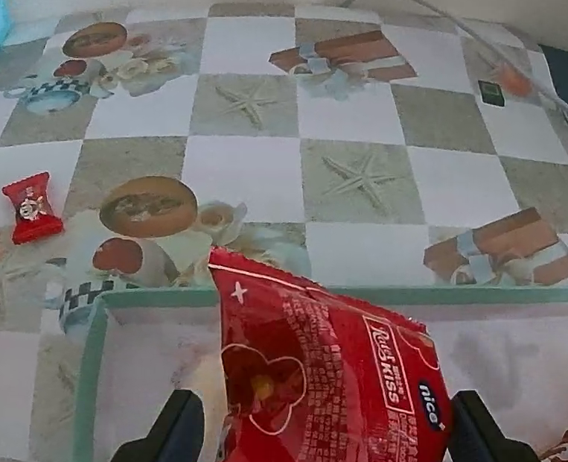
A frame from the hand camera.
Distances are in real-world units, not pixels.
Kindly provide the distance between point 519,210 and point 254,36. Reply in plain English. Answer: 22.2 centimetres
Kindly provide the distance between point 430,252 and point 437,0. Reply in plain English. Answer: 25.5 centimetres
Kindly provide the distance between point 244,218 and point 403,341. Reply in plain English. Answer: 14.2 centimetres
